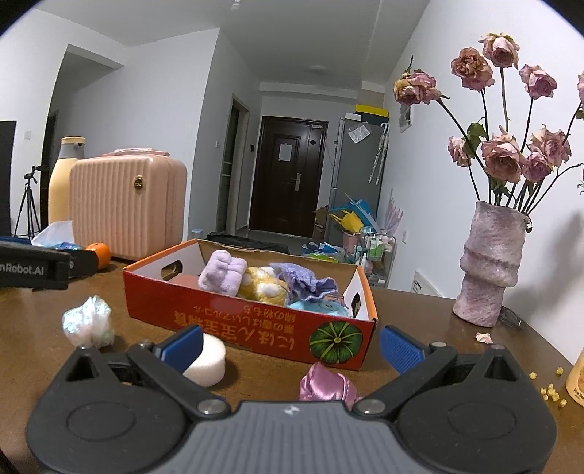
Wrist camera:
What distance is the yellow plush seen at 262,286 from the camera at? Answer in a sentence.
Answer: The yellow plush seen at 262,286 lies at roughly 406 millimetres from the camera.
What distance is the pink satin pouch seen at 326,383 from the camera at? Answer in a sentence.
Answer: The pink satin pouch seen at 326,383 lies at roughly 213 millimetres from the camera.
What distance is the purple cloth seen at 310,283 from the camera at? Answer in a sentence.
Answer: The purple cloth seen at 310,283 lies at roughly 360 millimetres from the camera.
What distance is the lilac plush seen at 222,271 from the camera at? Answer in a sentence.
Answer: The lilac plush seen at 222,271 lies at roughly 366 millimetres from the camera.
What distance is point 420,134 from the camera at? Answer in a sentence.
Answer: Point 420,134 lies at roughly 1596 millimetres from the camera.
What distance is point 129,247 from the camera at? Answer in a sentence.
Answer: Point 129,247 lies at roughly 516 millimetres from the camera.
